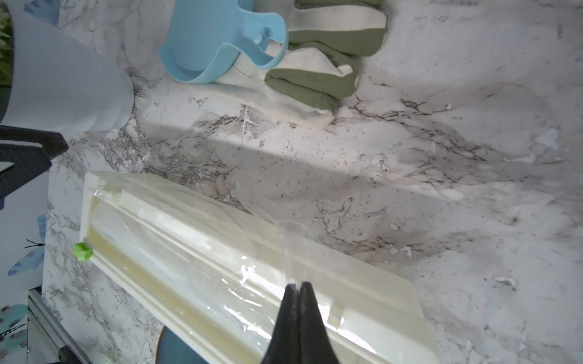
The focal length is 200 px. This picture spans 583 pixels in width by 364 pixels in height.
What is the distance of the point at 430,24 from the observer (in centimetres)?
15.6

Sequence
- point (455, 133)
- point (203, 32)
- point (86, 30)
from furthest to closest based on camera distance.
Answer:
point (86, 30) → point (203, 32) → point (455, 133)

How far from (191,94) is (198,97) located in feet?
0.042

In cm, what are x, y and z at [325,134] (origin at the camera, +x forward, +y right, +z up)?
(19.2, 3.1, 4.1)

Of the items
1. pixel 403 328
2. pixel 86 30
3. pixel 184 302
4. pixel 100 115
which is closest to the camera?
pixel 403 328

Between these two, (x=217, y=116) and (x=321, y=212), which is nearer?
(x=321, y=212)

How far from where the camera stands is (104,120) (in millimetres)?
290

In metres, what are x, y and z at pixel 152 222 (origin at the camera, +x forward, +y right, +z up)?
(0.182, -0.125, -0.035)

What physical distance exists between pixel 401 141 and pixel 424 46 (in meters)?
0.069

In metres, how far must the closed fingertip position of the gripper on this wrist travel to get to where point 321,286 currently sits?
0.034

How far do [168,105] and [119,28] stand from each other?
0.175 metres

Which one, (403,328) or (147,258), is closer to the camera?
(403,328)

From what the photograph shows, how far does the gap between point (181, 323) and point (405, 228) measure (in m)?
0.195

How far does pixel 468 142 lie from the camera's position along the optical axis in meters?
0.148

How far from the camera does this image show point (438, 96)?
15.5cm

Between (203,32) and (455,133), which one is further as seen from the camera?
(203,32)

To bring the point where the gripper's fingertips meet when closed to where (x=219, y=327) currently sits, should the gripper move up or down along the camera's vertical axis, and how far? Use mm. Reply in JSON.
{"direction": "down", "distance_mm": 55}

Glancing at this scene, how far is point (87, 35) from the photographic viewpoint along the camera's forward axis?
1.215ft

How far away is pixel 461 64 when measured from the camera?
0.149 m

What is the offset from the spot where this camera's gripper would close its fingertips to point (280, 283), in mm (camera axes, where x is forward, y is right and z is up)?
(32, -8, -9)

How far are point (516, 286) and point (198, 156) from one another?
315 millimetres

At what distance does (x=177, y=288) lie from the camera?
0.577 ft

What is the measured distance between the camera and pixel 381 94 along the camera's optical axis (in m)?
0.171

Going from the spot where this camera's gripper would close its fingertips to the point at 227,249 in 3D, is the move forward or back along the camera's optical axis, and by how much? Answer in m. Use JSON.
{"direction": "forward", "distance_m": 0.051}

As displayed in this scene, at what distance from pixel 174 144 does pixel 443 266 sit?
32.2 cm

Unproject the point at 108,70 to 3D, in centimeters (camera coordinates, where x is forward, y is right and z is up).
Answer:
(28.1, -25.4, 14.1)

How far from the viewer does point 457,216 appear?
0.152 meters
